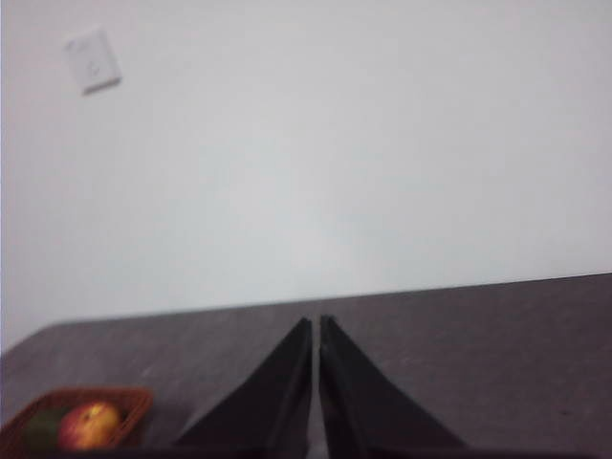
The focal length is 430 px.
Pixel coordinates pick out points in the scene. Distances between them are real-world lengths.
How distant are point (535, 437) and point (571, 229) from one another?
35.3 cm

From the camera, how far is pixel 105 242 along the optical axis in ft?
2.942

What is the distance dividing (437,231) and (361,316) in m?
0.188

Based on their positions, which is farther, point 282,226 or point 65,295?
point 65,295

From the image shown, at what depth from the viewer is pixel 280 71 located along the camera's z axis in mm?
691

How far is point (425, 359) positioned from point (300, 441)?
1.718ft

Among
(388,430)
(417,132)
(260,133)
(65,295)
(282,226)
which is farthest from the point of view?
(65,295)

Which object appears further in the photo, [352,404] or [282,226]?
[282,226]

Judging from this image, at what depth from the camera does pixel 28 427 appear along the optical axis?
55.1cm

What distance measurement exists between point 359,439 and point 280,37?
2.267 ft

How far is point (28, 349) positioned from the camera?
2.962ft

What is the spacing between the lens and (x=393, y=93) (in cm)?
66.2

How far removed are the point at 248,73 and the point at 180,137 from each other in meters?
0.172

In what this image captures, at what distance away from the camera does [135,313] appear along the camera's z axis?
0.942 metres

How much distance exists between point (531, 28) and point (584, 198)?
255 millimetres

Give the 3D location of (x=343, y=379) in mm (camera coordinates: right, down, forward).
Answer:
(6, 31, 88)

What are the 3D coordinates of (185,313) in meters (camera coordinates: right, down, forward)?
(-0.266, 0.176, 0.898)

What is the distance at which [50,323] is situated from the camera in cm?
100.6

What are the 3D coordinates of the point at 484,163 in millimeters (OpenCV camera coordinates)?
(258, -99, 659)

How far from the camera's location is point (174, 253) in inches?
34.03

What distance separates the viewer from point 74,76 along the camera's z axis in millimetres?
777

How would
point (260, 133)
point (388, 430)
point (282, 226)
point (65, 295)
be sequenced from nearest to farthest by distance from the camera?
point (388, 430) → point (260, 133) → point (282, 226) → point (65, 295)
